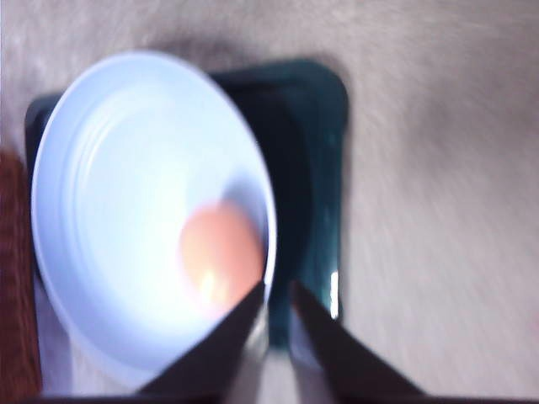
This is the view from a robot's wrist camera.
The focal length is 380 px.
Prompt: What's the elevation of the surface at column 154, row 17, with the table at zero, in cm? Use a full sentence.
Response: The surface at column 154, row 17 is 0.0 centimetres above the table.

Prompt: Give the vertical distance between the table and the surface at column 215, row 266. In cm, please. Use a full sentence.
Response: The surface at column 215, row 266 is 3.9 centimetres above the table.

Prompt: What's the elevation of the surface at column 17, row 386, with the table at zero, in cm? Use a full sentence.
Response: The surface at column 17, row 386 is 2.6 centimetres above the table.

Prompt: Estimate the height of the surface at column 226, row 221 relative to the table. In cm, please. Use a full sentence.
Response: Relative to the table, the height of the surface at column 226, row 221 is 3.6 centimetres.

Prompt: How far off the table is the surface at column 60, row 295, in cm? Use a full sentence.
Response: Relative to the table, the height of the surface at column 60, row 295 is 2.8 centimetres.

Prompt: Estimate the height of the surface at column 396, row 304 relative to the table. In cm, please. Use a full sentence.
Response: Measured up from the table, the surface at column 396, row 304 is at 0.0 centimetres.

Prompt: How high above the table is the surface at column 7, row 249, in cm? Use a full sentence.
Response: Measured up from the table, the surface at column 7, row 249 is at 2.2 centimetres.

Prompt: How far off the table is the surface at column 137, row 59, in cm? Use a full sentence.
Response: Relative to the table, the height of the surface at column 137, row 59 is 3.1 centimetres.

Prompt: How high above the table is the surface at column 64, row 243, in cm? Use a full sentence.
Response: The surface at column 64, row 243 is 1.7 centimetres above the table.

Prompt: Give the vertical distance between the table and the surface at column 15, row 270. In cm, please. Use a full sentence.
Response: Relative to the table, the height of the surface at column 15, row 270 is 1.6 centimetres.

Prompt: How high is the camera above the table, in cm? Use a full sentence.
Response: The lens's height over the table is 18.2 centimetres.

